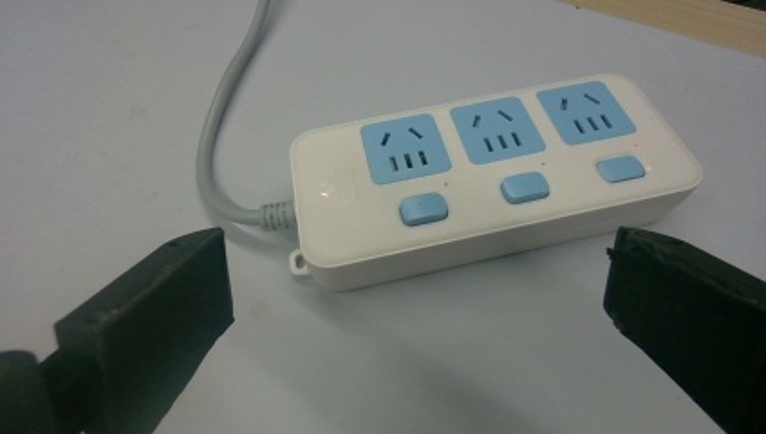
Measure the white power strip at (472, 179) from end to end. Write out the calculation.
True span ≈ 16.4 cm
Endpoints: (297, 217), (677, 135)
Span in the image = √((677 − 297)² + (217 − 135)²) = 389 px
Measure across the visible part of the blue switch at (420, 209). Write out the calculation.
True span ≈ 1.7 cm
Endpoints: (402, 213), (444, 205)
Span in the image = √((444 − 402)² + (213 − 205)²) = 43 px
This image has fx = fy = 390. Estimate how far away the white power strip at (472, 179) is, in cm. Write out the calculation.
Depth = focal length × true span ÷ span in the image = 390 × 16.4 ÷ 389 = 16.4 cm
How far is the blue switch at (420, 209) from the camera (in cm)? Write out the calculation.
Depth = focal length × true span ÷ span in the image = 390 × 1.7 ÷ 43 = 15.4 cm
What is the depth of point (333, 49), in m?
0.258
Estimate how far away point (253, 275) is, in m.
0.178
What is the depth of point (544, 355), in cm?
15.3
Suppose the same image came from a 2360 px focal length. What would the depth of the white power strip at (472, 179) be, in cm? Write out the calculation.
Depth = focal length × true span ÷ span in the image = 2360 × 16.4 ÷ 389 = 99.5 cm
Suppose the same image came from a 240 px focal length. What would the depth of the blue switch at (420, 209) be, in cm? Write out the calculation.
Depth = focal length × true span ÷ span in the image = 240 × 1.7 ÷ 43 = 9.5 cm
